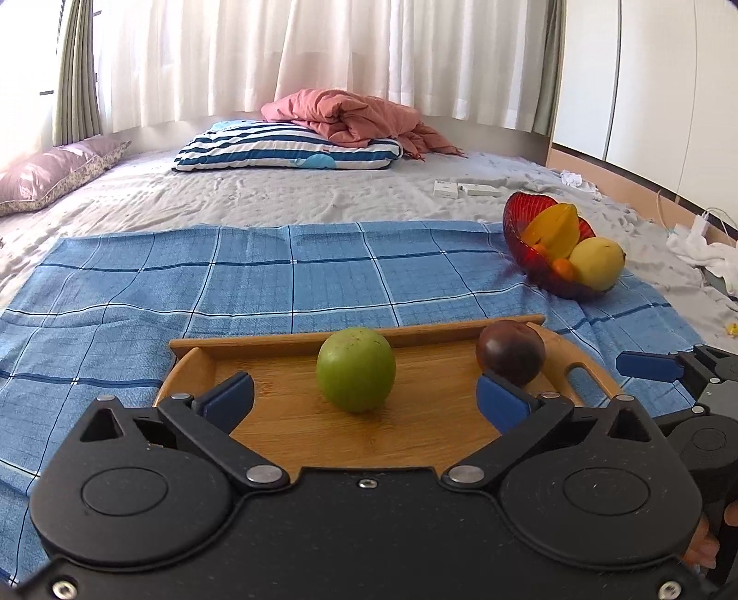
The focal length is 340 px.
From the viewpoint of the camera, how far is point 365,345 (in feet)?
0.798

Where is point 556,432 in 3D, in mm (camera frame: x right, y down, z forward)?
(50, 38, 76)

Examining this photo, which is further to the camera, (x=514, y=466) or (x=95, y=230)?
(x=95, y=230)

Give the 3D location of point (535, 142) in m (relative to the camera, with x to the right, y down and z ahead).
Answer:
(0.942, -0.836, 1.652)

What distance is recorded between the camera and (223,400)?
10.9 centimetres

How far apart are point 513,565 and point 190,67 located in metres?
1.697

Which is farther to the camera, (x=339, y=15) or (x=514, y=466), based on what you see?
(x=339, y=15)

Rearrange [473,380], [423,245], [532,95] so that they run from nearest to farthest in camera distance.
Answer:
[473,380]
[423,245]
[532,95]

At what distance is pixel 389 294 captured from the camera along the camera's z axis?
41.1 cm

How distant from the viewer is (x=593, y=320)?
394 mm

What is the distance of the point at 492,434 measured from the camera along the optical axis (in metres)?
0.240

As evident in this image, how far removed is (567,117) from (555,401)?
5.750 ft

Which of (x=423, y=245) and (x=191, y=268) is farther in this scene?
(x=423, y=245)

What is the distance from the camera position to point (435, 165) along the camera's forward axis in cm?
113.3

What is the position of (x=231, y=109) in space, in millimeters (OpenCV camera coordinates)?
(-604, -800, 1282)

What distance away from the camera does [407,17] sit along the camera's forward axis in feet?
3.884

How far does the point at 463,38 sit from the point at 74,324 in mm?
1794

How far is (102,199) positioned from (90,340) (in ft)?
2.277

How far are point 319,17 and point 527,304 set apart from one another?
1483mm

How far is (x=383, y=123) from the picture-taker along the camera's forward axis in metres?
0.993

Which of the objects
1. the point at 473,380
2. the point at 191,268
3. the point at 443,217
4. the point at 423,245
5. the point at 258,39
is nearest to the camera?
the point at 473,380

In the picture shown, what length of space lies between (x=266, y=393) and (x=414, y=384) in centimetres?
12.3

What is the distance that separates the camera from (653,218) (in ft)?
3.090
